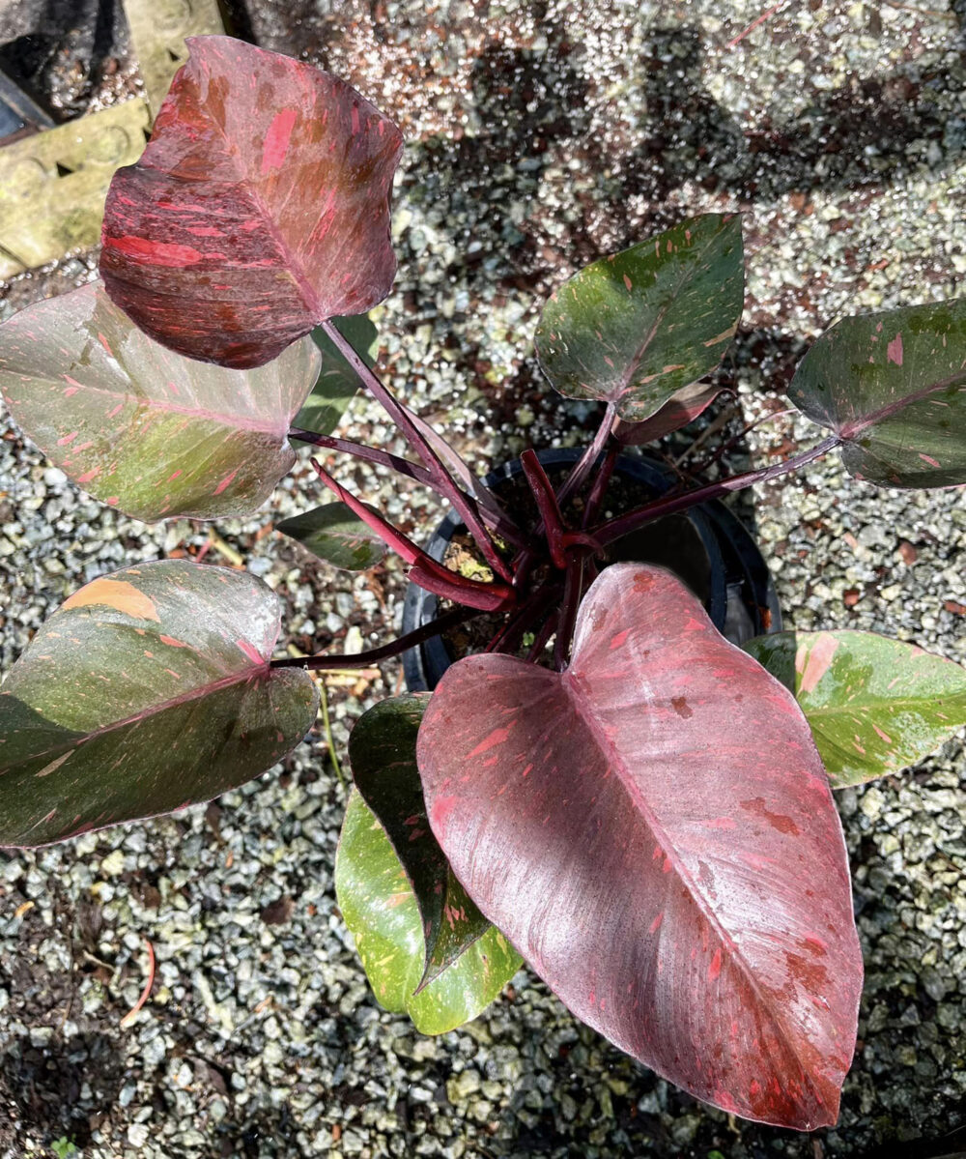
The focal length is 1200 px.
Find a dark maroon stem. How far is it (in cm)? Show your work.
Location: (422, 449)
Edge pixels: (329, 319), (510, 578)
Size in pixels = √((510 - 329)² + (578 - 319)²) = 316 px
True size ≈ 15.3 cm
Distance from the camera = focal length × true size / size in pixels = 1200 × 15.3 / 316 = 58.1 cm
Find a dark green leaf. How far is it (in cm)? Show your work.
Location: (411, 827)
Edge pixels: (374, 707), (455, 960)
Size in pixels = √((455 - 374)² + (960 - 707)²) = 266 px
True size ≈ 10.4 cm
Distance from the camera = focal length × true size / size in pixels = 1200 × 10.4 / 266 = 46.9 cm
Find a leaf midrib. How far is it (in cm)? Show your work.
Location: (682, 869)
Edge pixels: (564, 675), (825, 1102)
Size in pixels = √((825 - 564)² + (1102 - 675)²) = 500 px
True size ≈ 17.3 cm
Distance from the camera = focal length × true size / size in pixels = 1200 × 17.3 / 500 = 41.5 cm
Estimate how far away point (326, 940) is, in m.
0.797
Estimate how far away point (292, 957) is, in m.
0.794
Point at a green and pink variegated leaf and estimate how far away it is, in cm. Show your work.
Location: (658, 848)
Edge pixels: (510, 657), (825, 1121)
Size in pixels = √((825 - 510)² + (1121 - 657)²) = 561 px
True size ≈ 19.1 cm
Distance from the camera = focal length × true size / size in pixels = 1200 × 19.1 / 561 = 40.9 cm
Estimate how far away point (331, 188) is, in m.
0.469
